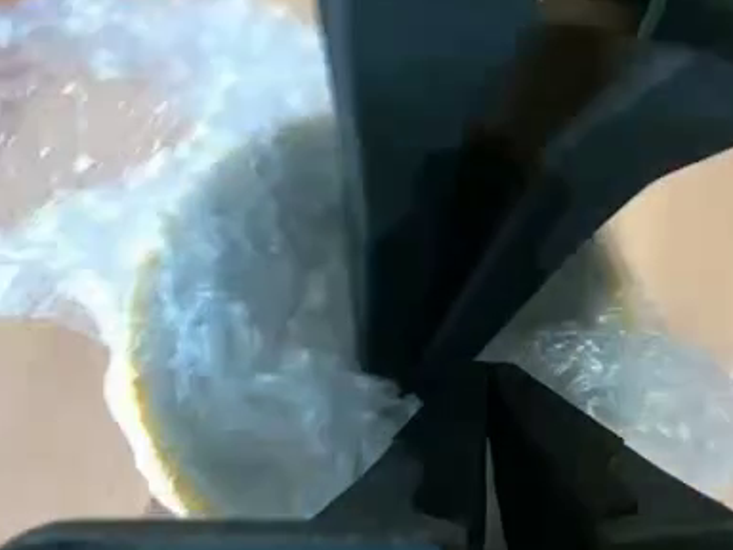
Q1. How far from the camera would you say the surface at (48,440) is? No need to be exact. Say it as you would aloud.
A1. eighteen centimetres

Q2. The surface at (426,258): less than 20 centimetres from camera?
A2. yes

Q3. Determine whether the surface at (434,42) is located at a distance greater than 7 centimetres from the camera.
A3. yes

